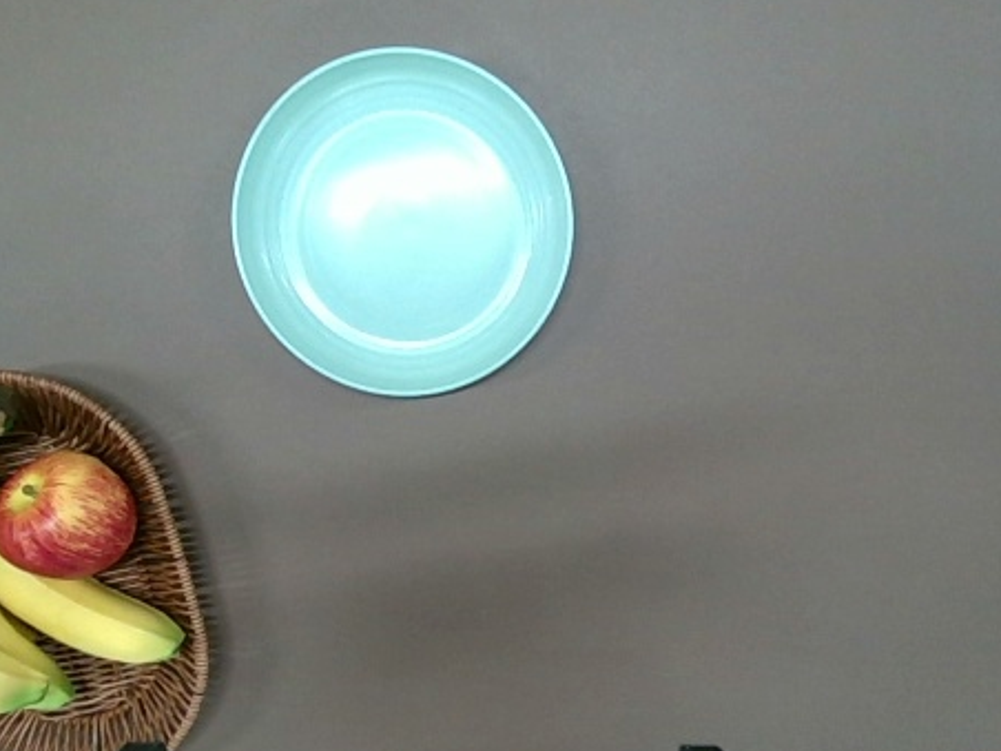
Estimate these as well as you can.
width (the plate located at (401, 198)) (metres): 0.20
